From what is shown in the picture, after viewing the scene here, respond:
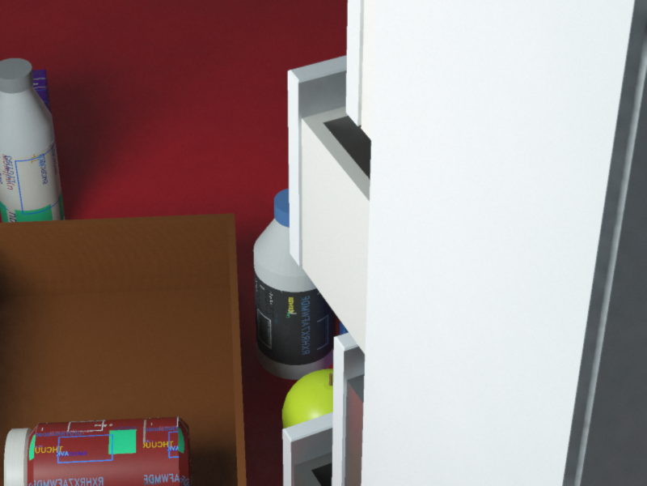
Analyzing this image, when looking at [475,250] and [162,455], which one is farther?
[162,455]

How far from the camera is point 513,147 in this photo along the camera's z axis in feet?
1.88

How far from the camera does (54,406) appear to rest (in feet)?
3.91

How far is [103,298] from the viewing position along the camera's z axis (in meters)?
1.28

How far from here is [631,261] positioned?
21.47 inches

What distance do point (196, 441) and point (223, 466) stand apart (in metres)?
0.03

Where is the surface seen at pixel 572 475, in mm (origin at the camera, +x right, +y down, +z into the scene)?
(95, 89, 613)

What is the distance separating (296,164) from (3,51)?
799 millimetres

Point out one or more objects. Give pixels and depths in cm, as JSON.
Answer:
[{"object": "bottle", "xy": [289, 305], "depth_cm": 117.0}]

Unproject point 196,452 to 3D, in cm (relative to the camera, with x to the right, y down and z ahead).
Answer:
(-9.1, 15.1, 115.6)

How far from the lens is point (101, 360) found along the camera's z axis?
1.23 meters

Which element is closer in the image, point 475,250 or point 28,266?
point 475,250

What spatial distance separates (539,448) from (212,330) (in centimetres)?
65.4

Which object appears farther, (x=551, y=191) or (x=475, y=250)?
(x=475, y=250)

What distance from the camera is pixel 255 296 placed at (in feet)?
3.92

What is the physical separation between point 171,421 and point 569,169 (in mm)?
587

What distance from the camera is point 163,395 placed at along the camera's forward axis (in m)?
1.20

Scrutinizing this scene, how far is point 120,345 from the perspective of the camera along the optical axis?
48.87 inches
